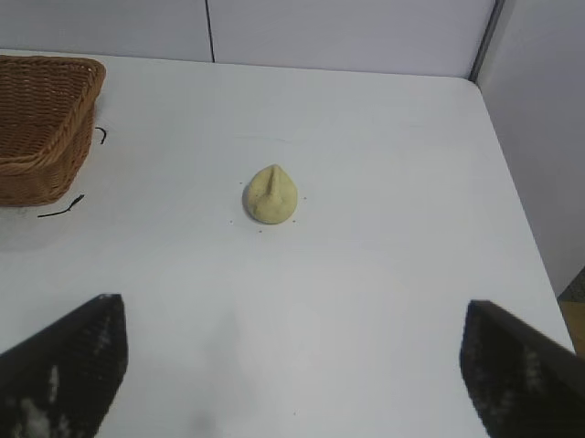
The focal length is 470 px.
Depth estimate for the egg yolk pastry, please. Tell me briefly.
Maybe 456 millimetres.
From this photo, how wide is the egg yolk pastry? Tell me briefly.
The egg yolk pastry: about 57 millimetres.
